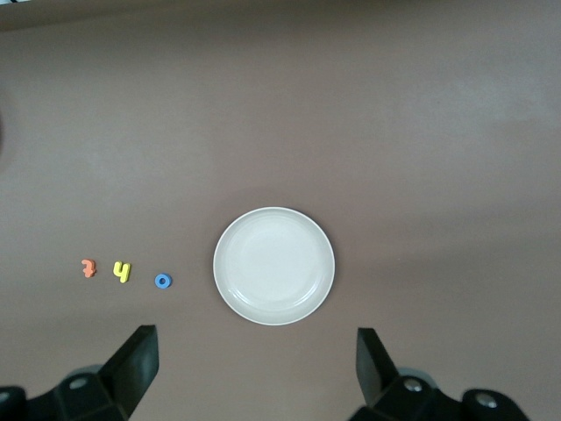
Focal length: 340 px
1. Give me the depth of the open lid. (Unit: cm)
no open lid visible
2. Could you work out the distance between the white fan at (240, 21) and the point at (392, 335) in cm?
not in view
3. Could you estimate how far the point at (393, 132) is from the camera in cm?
55.6 centimeters
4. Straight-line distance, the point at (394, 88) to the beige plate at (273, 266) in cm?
35.4 centimeters
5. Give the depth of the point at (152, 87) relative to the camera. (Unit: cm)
55.0 centimeters
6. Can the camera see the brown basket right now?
no
